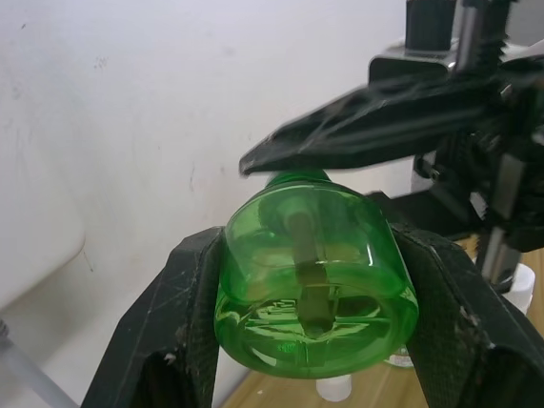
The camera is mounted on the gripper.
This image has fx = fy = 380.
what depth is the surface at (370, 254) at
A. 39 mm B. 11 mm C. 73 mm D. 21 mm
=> C.
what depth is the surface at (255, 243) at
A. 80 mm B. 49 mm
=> A.
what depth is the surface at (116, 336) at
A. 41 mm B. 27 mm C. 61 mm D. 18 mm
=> C.
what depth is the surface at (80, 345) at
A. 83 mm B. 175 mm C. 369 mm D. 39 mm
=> B.
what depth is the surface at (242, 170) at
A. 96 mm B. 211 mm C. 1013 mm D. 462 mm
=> A.
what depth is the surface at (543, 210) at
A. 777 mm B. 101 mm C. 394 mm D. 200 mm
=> B.
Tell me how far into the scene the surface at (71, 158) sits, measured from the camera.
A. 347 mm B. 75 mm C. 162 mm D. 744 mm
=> C.
